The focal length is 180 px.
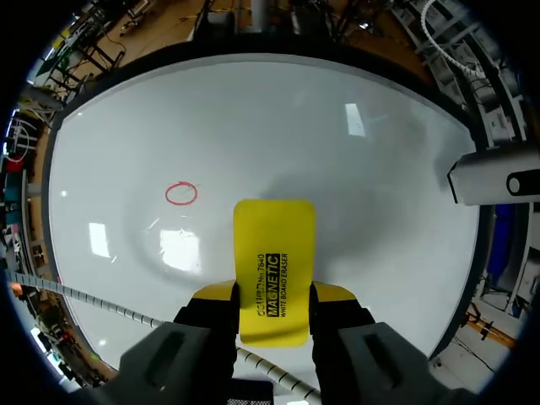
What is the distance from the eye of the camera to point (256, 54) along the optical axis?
5.62 inches

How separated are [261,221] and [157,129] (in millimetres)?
150

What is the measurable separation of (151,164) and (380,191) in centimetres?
23.1

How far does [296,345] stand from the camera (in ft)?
0.30

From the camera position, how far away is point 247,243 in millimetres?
93

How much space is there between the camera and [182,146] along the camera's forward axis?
5.67 inches

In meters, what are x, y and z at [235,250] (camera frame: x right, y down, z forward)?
(-0.021, 0.024, 0.093)

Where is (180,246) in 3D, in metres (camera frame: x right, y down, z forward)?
(-0.087, 0.038, 0.147)

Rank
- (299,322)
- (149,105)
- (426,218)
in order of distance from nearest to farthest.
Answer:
(299,322), (149,105), (426,218)

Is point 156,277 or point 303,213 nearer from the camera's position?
point 303,213

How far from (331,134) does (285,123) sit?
0.04 metres

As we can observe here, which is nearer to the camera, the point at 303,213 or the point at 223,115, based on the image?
the point at 303,213

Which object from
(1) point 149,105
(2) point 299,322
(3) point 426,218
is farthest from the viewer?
(3) point 426,218

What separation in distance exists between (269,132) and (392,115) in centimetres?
14.8

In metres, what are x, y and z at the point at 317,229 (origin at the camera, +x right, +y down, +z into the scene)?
(0.038, 0.021, 0.153)

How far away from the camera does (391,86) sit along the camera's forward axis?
0.15m

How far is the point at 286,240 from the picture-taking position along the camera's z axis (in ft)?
0.30

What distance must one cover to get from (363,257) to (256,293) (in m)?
0.12

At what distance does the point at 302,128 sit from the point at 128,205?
19.3 centimetres

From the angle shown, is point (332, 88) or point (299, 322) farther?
point (332, 88)

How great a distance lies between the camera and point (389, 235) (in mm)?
158

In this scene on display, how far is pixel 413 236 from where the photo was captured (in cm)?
16.0

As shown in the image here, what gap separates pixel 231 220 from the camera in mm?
149
